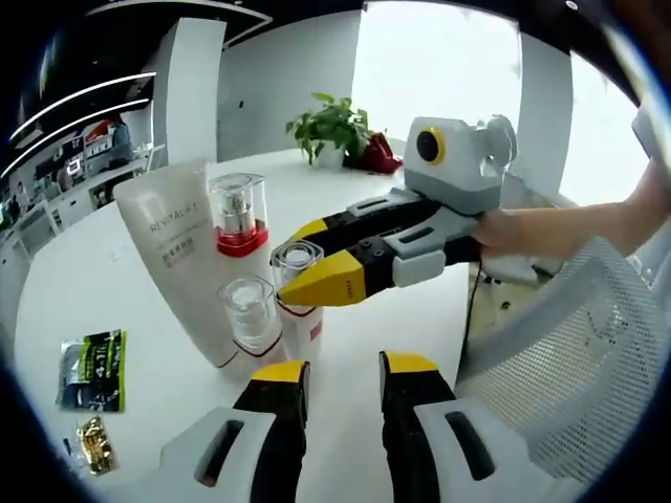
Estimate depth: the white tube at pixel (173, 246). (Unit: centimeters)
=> Approx. 9.6 cm.
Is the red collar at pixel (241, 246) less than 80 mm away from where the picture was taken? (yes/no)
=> No.
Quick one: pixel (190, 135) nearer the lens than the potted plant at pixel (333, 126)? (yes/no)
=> No.
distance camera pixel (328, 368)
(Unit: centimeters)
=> Approx. 19.7 cm.
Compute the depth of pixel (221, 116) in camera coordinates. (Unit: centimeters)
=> Approx. 274.7 cm.
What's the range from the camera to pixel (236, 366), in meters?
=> Approx. 0.165 m.
